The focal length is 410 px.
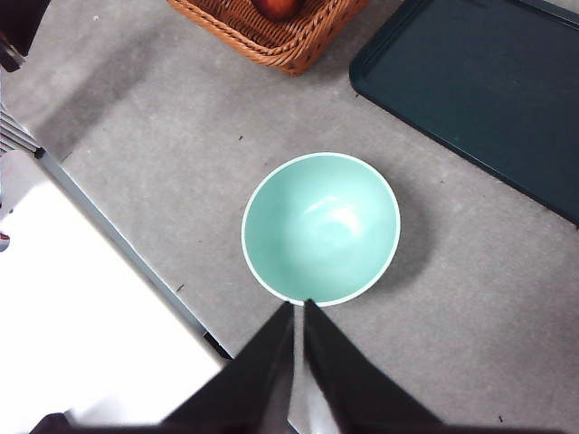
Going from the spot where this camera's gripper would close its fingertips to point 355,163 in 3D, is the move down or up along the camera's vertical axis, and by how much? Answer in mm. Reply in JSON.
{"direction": "up", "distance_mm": 71}

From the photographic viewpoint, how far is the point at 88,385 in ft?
1.216

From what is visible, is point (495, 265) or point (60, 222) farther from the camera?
point (60, 222)

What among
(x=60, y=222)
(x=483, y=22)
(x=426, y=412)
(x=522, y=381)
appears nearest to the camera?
(x=426, y=412)

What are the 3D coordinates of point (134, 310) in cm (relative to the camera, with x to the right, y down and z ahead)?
(-15.2, 8.9, 38.5)

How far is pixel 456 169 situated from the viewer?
0.346 metres

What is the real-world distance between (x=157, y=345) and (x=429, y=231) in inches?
10.12

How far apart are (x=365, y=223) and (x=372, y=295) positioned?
0.197 feet

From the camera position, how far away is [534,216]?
0.317m

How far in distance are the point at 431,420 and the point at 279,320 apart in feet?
0.157

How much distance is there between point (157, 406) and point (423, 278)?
0.812 ft

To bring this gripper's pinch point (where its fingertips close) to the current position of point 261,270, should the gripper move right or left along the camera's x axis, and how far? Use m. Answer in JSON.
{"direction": "left", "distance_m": 0.029}

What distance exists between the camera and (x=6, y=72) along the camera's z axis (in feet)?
1.813

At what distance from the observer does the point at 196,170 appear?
0.416m

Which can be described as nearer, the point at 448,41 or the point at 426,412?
the point at 426,412

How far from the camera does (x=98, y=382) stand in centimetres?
36.9

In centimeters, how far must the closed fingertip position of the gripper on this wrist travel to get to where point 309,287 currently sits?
20.5

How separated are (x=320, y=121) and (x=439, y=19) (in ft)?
0.493

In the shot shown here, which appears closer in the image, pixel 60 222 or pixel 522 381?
pixel 522 381

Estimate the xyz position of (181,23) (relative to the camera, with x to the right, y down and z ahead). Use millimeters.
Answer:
(-139, -231, 494)

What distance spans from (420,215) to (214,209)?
0.627ft

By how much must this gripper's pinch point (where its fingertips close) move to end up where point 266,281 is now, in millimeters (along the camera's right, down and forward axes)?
(-24, 21, 187)

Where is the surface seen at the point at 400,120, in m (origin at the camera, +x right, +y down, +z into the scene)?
(0.095, -0.087, 0.375)

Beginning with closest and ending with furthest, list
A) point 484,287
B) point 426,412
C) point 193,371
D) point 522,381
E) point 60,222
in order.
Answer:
1. point 426,412
2. point 522,381
3. point 484,287
4. point 193,371
5. point 60,222

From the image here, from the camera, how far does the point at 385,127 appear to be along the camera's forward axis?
0.377 meters

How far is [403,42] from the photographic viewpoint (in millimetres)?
398

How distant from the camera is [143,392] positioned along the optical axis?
0.356 meters
